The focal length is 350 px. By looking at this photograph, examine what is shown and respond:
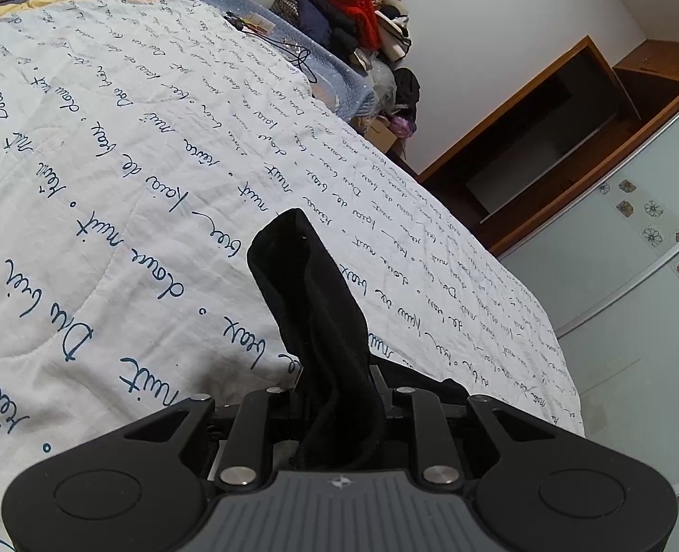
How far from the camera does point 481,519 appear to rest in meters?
0.045

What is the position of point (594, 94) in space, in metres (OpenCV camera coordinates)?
(2.336, -1.714, 2.191)

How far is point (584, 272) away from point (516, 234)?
24.63 inches

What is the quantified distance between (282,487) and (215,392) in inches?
6.05

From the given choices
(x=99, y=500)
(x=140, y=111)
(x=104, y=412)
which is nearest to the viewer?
(x=99, y=500)

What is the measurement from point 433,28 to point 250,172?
8.554 ft

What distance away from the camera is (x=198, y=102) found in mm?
357

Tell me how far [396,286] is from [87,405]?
34.5 centimetres

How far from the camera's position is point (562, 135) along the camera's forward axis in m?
3.172

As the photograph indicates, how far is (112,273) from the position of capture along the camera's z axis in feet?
0.600

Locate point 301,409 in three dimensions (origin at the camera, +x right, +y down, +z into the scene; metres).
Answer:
(-0.012, 0.042, 0.103)

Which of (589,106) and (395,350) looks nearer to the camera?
(395,350)

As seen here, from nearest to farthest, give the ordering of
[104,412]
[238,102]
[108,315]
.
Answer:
[104,412] → [108,315] → [238,102]

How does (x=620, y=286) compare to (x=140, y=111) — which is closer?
(x=140, y=111)

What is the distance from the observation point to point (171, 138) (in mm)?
289

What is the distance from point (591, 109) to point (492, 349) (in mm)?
3403

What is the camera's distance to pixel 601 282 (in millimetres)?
1107

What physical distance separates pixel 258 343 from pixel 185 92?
1.078 feet

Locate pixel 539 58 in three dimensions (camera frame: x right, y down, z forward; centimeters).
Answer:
(159.4, -177.1, 201.4)

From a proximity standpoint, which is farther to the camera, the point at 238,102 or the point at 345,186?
the point at 345,186

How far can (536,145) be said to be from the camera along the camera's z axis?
3.457 meters

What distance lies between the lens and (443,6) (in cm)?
192.8

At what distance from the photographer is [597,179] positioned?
57.45 inches
